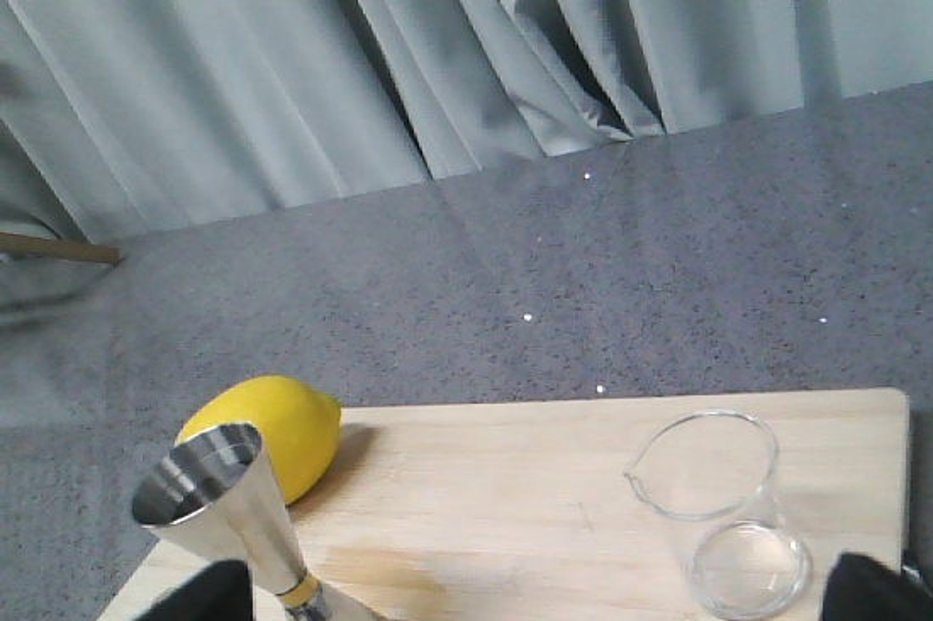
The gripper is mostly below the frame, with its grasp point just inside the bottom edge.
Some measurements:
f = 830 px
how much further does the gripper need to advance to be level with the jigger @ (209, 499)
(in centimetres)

16.1

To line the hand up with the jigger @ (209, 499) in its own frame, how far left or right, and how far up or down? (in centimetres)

11.6 to the left / 6.7 down

